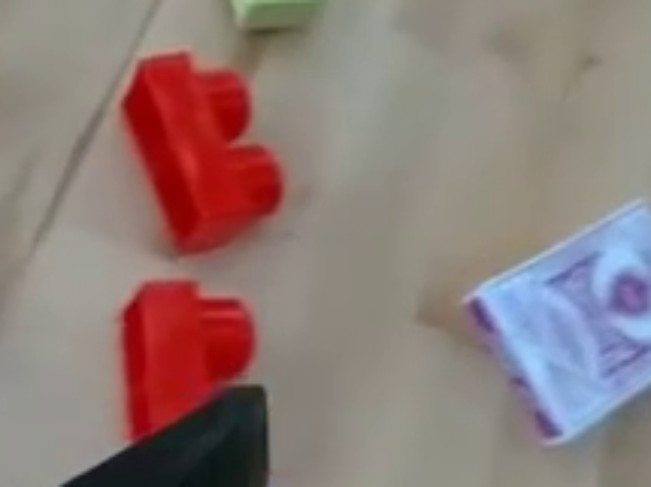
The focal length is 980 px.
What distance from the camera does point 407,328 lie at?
369mm

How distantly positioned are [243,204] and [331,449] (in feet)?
0.296

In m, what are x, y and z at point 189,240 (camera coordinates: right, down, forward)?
(-0.045, -0.001, 0.346)

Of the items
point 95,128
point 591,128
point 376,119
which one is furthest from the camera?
point 591,128

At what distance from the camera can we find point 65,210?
35.4cm

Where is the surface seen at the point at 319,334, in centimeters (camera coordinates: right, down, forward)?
(-0.1, 3.3, 35.9)

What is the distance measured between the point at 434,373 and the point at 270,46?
5.77 inches

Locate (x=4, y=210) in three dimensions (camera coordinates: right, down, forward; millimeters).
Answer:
(-107, -11, 349)

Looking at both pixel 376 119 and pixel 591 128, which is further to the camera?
pixel 591 128

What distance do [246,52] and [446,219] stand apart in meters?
0.103

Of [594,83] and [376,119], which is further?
[594,83]

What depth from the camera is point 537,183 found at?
40.9 centimetres

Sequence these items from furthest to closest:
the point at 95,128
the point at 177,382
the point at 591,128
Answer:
the point at 591,128 > the point at 95,128 > the point at 177,382

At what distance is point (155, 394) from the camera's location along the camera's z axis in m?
0.306

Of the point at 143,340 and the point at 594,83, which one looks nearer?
the point at 143,340

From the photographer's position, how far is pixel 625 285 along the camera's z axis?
37.9cm

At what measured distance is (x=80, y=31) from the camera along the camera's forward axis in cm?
38.1

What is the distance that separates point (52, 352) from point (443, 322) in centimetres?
14.0

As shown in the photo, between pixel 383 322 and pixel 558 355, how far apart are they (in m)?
0.067

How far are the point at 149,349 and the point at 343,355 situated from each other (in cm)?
7.8

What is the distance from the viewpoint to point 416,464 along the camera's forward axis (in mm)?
350

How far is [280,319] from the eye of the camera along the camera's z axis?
1.174ft

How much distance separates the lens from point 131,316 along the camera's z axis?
1.073ft
